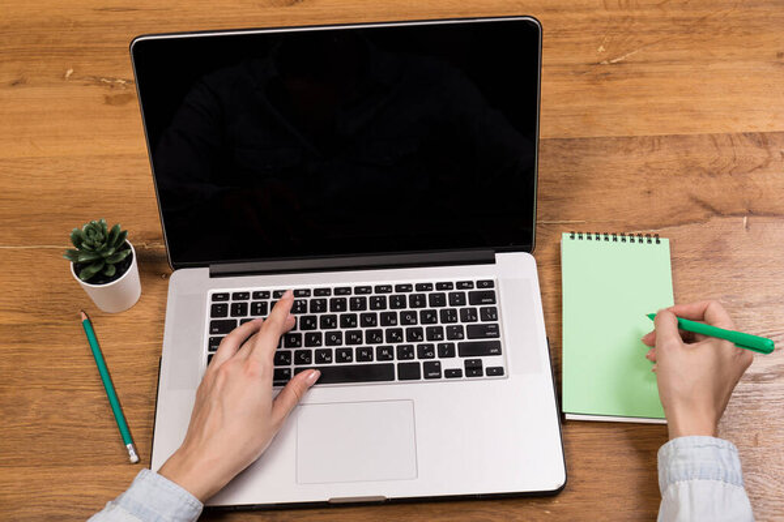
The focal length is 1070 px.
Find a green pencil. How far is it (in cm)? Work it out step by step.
Position in the image: (110, 389)
Edge pixels: (81, 311), (136, 462)
Size in the image = sqrt((136 - 81)^2 + (462 - 311)^2) = 161 px
Actual size: about 15.0 cm
Depth = focal length * actual size / size in the image = 1070 * 15.0 / 161 = 99.7 cm
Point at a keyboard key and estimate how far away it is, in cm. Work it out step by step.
Position in the image: (354, 373)
Edge pixels: (297, 372), (393, 372)
Size in the image = 393 - 297 = 96 px
Actual size: about 8.9 cm
Depth = focal length * actual size / size in the image = 1070 * 8.9 / 96 = 99.2 cm
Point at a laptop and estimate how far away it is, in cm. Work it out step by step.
Position in the image: (362, 248)
Edge pixels: (288, 29), (441, 495)
Size in the image = sqrt((441 - 288)^2 + (495 - 29)^2) = 490 px
Actual size: about 44.9 cm
Depth = focal length * actual size / size in the image = 1070 * 44.9 / 490 = 98.0 cm
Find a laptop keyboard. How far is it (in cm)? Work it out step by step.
Position in the image: (376, 329)
Edge pixels: (209, 324), (499, 334)
Size in the image = sqrt((499 - 209)^2 + (334 - 324)^2) = 290 px
Actual size: about 27.1 cm
Depth = focal length * actual size / size in the image = 1070 * 27.1 / 290 = 100.0 cm
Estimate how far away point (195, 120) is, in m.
0.962
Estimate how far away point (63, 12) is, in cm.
122.8
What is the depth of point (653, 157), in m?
1.113
